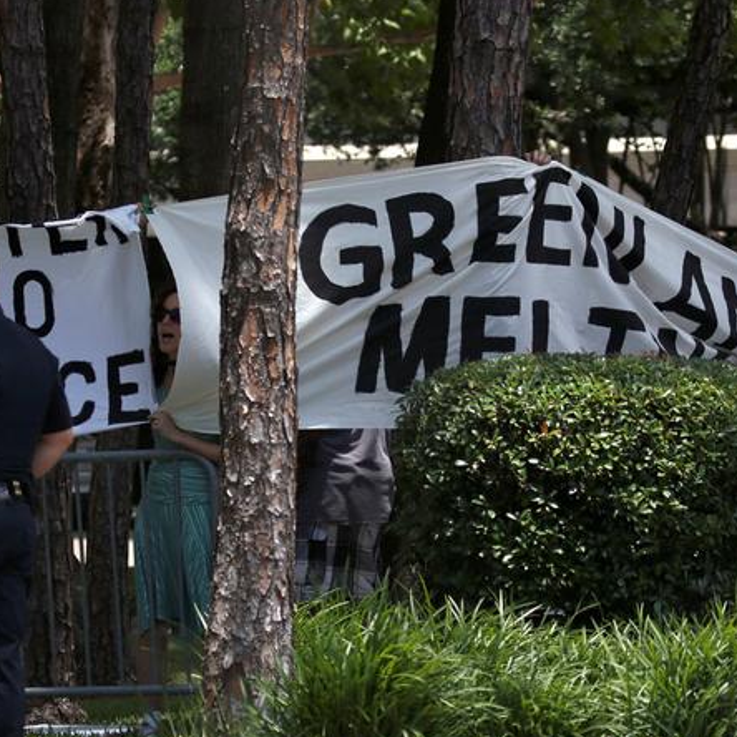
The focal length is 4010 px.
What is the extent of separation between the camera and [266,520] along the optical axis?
14.7m

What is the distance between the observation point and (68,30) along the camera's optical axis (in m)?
23.6

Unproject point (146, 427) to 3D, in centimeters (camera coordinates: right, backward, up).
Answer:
(-114, -2072, -30)

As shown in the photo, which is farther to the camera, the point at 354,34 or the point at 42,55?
the point at 354,34

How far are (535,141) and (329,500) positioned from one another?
51.3m

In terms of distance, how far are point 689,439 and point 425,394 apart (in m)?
1.20

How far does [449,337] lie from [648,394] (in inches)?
101

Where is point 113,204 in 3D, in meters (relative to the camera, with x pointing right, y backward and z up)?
(-1.55, -24.49, 1.00)

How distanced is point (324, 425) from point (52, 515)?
118 inches

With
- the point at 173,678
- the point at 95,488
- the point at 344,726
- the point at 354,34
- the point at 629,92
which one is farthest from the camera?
the point at 629,92

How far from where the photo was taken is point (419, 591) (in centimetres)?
1618

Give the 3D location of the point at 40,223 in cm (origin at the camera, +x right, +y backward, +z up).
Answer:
(-149, -1821, 66)

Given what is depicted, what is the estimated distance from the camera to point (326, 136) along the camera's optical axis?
7713 cm

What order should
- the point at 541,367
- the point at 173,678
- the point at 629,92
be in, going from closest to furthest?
the point at 541,367, the point at 173,678, the point at 629,92

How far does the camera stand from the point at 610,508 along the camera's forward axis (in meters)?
15.4

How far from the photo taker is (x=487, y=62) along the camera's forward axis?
19169mm

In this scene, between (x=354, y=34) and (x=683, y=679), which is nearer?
(x=683, y=679)

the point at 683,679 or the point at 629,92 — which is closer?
the point at 683,679

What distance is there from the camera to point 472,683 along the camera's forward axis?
1386cm

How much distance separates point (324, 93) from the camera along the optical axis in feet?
218

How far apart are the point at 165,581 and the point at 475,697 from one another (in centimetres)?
398

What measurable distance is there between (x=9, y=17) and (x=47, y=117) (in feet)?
1.75

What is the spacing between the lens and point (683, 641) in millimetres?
14282
